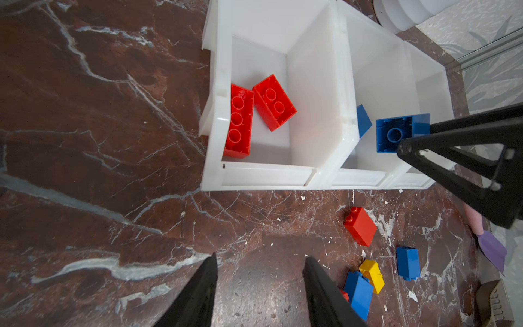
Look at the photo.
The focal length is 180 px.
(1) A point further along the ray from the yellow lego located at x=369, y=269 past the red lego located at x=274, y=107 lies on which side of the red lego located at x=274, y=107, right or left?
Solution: left
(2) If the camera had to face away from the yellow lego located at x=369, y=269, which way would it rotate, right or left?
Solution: left
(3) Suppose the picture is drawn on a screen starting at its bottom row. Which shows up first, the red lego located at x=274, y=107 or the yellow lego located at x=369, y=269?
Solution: the yellow lego
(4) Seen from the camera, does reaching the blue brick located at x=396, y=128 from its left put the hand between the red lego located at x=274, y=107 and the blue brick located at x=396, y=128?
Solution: yes
